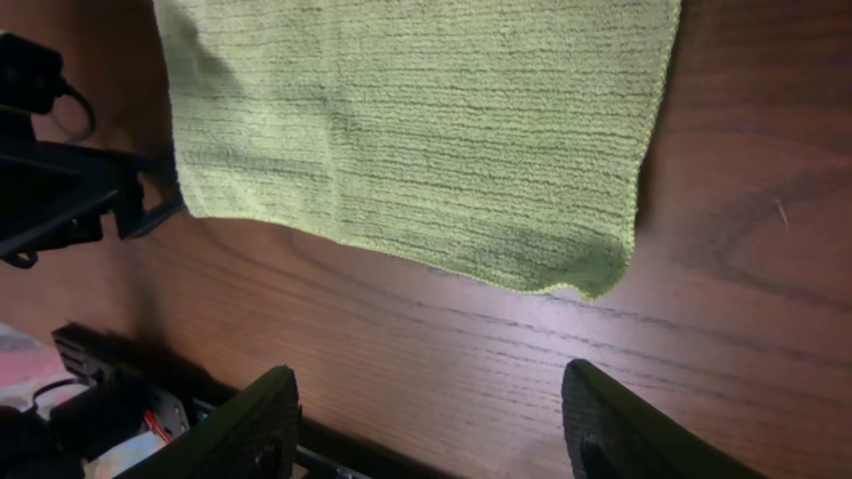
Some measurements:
The TCP, moving up or down in the tool frame to center on the cloth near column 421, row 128, needs to go 1.3 in up.
Moving straight along its axis, the tool tip reaches the level of the cloth after 5.6 in.
